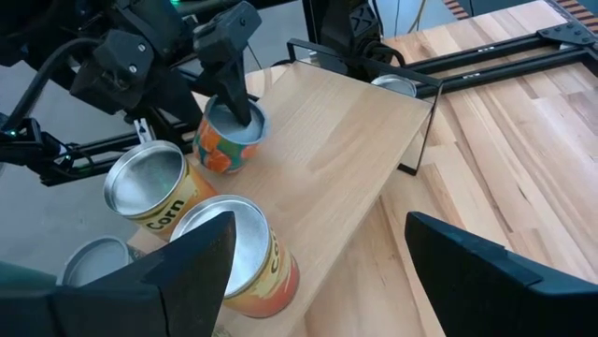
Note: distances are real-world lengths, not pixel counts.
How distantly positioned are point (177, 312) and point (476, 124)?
1.760ft

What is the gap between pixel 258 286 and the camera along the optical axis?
18.9cm

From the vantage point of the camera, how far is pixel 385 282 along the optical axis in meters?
0.39

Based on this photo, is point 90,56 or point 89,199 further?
point 89,199

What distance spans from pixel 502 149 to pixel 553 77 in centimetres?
18.1

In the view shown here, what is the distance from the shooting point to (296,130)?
0.36 m

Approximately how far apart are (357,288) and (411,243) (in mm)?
313

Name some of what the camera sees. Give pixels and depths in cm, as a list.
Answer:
- shelf (318, 140): 34.2 cm

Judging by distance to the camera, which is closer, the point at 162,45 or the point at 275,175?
the point at 162,45

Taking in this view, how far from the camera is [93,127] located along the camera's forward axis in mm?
1783

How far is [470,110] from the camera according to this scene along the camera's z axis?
50.0 centimetres

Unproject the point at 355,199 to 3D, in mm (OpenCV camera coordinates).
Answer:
(57, 28, 294)

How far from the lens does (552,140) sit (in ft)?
1.46

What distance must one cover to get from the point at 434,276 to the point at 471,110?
1.634 ft

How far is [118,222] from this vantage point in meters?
1.51

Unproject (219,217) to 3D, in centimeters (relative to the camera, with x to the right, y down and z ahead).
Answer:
(-2.5, 1.5, 10.0)

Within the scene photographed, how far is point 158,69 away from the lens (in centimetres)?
26.2

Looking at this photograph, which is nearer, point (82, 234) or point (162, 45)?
point (162, 45)
